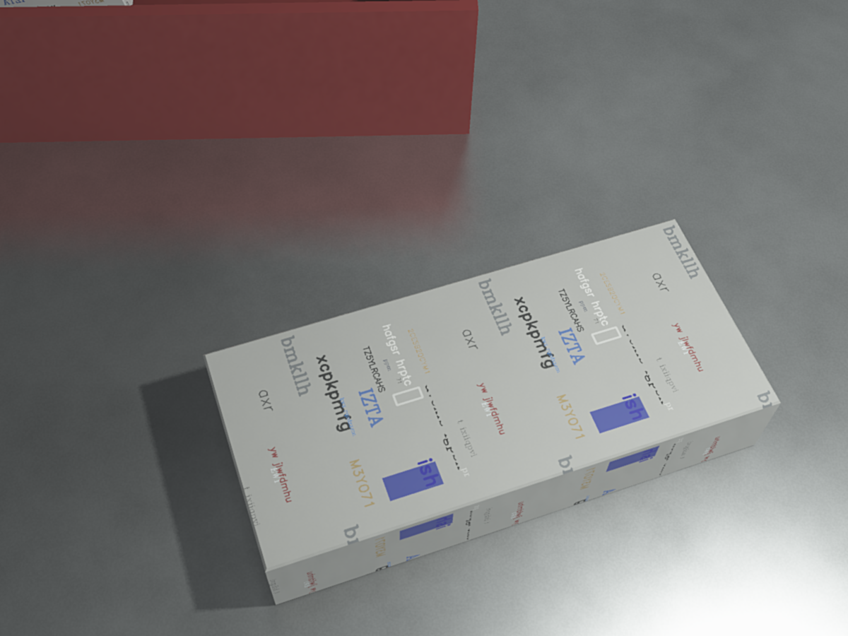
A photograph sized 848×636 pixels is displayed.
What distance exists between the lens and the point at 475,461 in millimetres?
389

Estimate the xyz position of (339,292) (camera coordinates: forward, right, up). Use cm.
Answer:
(46.8, -3.5, 1.1)

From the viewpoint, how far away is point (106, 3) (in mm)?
521

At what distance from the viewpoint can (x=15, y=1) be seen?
20.40 inches

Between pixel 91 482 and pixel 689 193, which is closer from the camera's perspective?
pixel 91 482

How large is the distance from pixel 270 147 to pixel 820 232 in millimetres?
245

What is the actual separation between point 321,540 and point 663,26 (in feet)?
1.045

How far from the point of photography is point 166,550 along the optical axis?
1.343 ft

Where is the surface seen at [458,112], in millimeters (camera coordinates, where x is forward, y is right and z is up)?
(501, 16, 92)

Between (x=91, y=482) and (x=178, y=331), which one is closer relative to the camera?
(x=91, y=482)

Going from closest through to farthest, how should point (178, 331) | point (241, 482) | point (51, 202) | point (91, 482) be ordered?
point (241, 482)
point (91, 482)
point (178, 331)
point (51, 202)

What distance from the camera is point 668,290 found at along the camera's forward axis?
427mm

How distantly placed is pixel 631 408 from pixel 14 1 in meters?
0.338

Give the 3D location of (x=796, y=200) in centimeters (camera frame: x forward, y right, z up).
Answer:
(49.7, 16.4, 5.2)

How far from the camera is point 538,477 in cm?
38.7

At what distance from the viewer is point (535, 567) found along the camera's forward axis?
408 mm

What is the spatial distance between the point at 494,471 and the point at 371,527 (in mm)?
47

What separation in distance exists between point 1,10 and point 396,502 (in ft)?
0.824

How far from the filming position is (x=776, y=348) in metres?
0.458

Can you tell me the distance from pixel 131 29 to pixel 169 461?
17.3 cm

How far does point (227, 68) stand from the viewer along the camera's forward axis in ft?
1.550

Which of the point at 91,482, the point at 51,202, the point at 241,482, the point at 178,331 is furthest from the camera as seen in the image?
the point at 51,202
